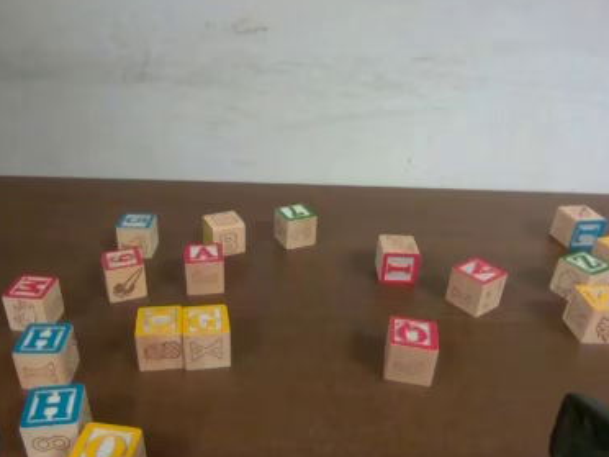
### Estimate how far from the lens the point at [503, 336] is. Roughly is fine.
16 in

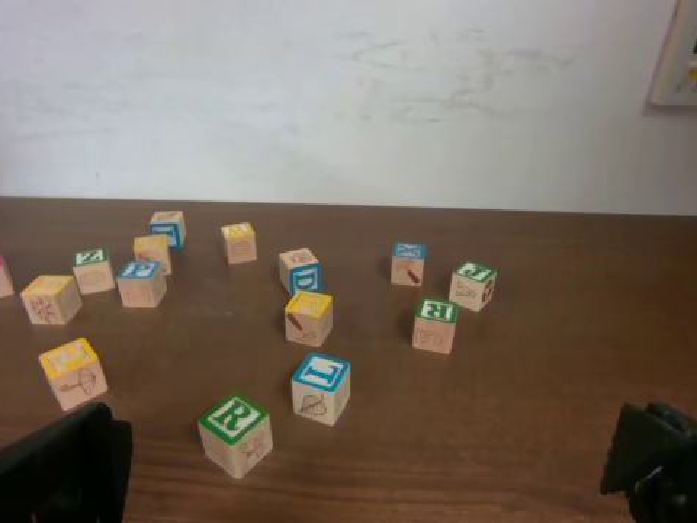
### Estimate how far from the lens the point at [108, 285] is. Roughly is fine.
18 in

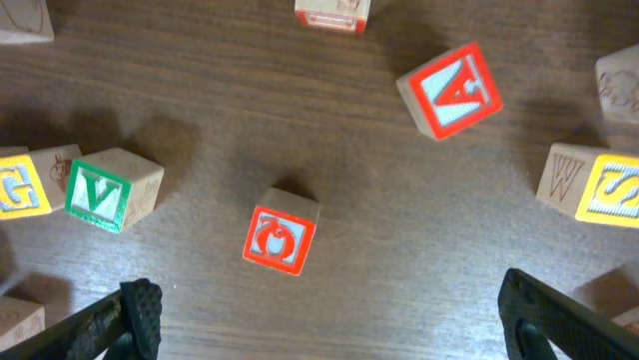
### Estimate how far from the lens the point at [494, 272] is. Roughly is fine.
7 in

